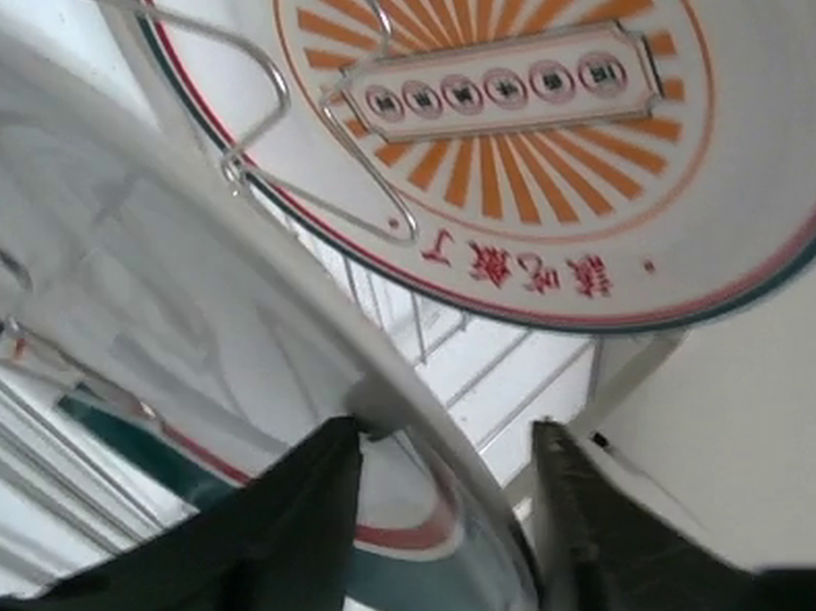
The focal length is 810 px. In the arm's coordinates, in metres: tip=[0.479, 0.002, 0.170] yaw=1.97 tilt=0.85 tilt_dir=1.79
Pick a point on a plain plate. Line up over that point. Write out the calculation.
Plain plate: pixel (96, 298)
Going straight down, the gripper lands at: (442, 437)
Error right in the image ≈ -0.026 m
Error up in the image ≈ 0.008 m
Image right, in the arm's axes = (cos(yaw), sin(yaw)) = (cos(1.97), sin(1.97)) = (-0.389, 0.921)
Image up, in the arm's axes = (-sin(yaw), cos(yaw)) = (-0.921, -0.389)
Move = error right * image right + error up * image up = -0.026 * (-0.389, 0.921) + 0.008 * (-0.921, -0.389) = (0.003, -0.027) m
Target = tip + move = (0.479, 0.002) + (0.003, -0.027) = (0.482, -0.025) m
Length of the move = sqrt(0.003^2 + (-0.027)^2) = 0.027 m
Lined up already (within 0.02 m)? 0.027 >= 0.02, so no
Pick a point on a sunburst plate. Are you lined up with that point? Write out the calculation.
Sunburst plate: pixel (509, 69)
Going straight down, the gripper lands at: (442, 437)
Error right in the image ≈ 0.081 m
Error up in the image ≈ 0.004 m
Image right, in the arm's axes = (cos(yaw), sin(yaw)) = (cos(1.97), sin(1.97)) = (-0.389, 0.921)
Image up, in the arm's axes = (-sin(yaw), cos(yaw)) = (-0.921, -0.389)
Move = error right * image right + error up * image up = 0.081 * (-0.389, 0.921) + 0.004 * (-0.921, -0.389) = (-0.035, 0.073) m
Target = tip + move = (0.479, 0.002) + (-0.035, 0.073) = (0.444, 0.075) m
Length of the move = sqrt((-0.035)^2 + 0.073^2) = 0.081 m
Lined up (within 0.02 m)? 0.081 >= 0.02, so no
